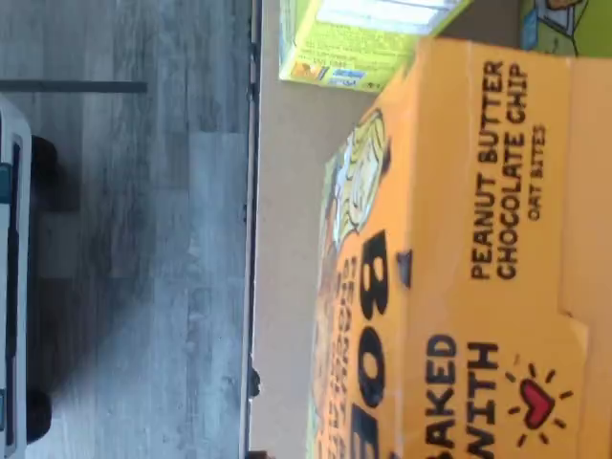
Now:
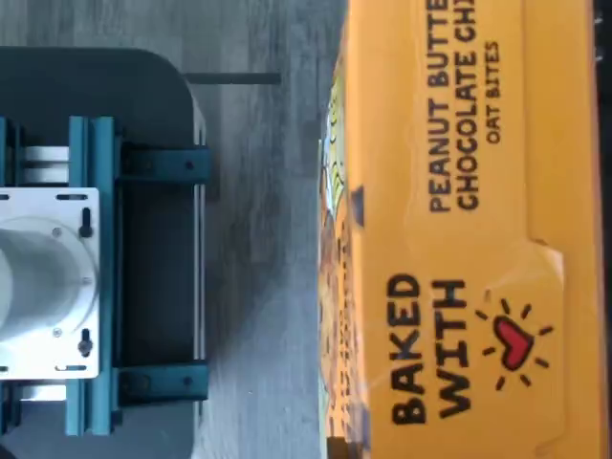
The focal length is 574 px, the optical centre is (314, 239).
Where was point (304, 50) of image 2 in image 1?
[172, 58]
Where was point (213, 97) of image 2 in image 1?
[75, 106]
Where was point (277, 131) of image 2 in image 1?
[143, 142]
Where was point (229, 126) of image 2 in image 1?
[91, 136]
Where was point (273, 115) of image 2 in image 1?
[138, 125]
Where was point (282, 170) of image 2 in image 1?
[147, 182]
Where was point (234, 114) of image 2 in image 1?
[97, 123]
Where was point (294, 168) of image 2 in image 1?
[160, 180]
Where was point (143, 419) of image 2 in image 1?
out of view
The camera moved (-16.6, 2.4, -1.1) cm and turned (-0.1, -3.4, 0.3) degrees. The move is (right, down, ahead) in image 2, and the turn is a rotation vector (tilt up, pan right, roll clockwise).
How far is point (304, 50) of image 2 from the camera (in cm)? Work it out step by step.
In image 1: (172, 58)
Lens distortion: small
Corrected for the turn = (172, 58) rotated by (0.1, 3.4, -0.3) degrees = (207, 60)
Parallax in x = 207 - 304 = -97 px
Pixels from centre = 207 - 314 = -107 px
Depth = (focal length · move right - pixels from centre · move ahead) / parallax = (574 · (-16.6) - (-107) · (-1.1)) / (-97) = (-9528.4 - 117.7) / (-97) = -9646.1 / (-97) = 99.4 cm
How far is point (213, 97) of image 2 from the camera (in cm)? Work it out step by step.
In image 1: (75, 106)
Lens distortion: small
Corrected for the turn = (75, 106) rotated by (0.1, 3.4, -0.3) degrees = (113, 109)
Parallax in x = 113 - 213 = -100 px
Pixels from centre = 113 - 314 = -201 px
Depth = (focal length · move right - pixels from centre · move ahead) / parallax = (574 · (-16.6) - (-201) · (-1.1)) / (-100) = (-9528.4 - 221.1) / (-100) = -9749.5 / (-100) = 97.5 cm
